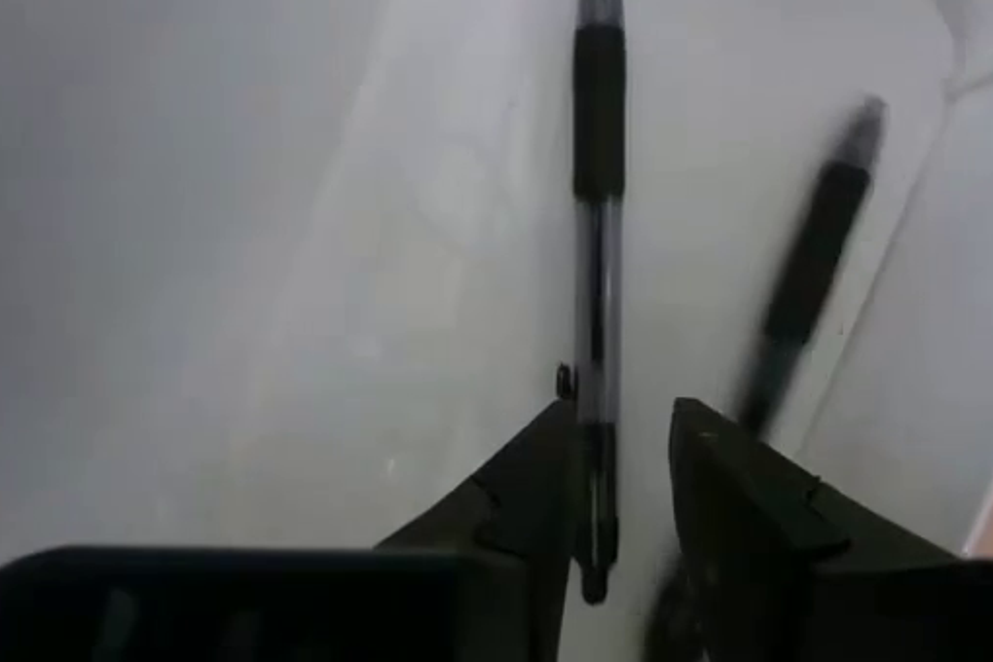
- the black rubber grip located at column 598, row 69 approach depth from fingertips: 5 cm
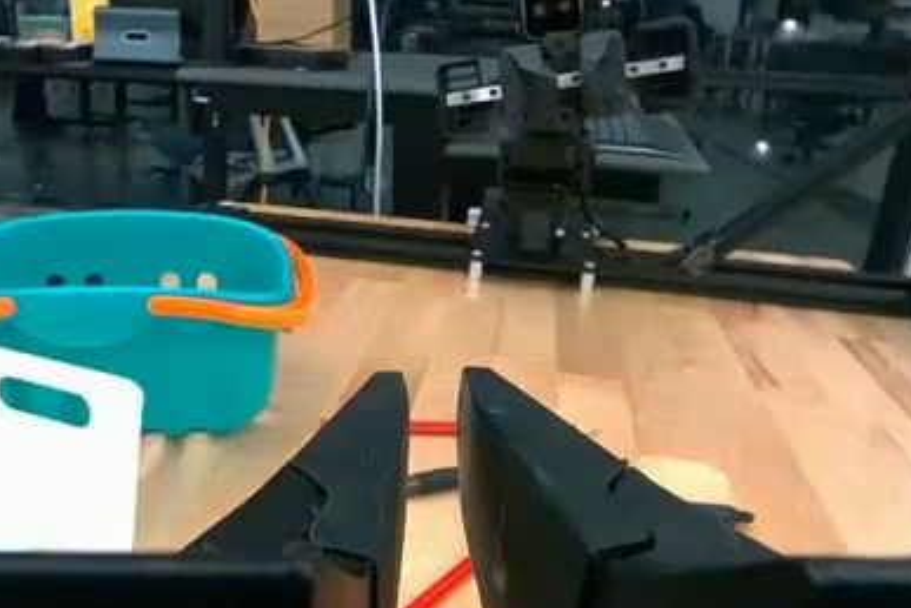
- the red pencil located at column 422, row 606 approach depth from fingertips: 16 cm
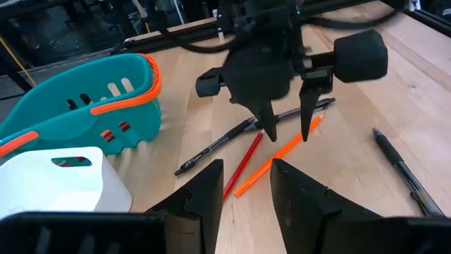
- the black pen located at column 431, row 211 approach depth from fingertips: 7 cm
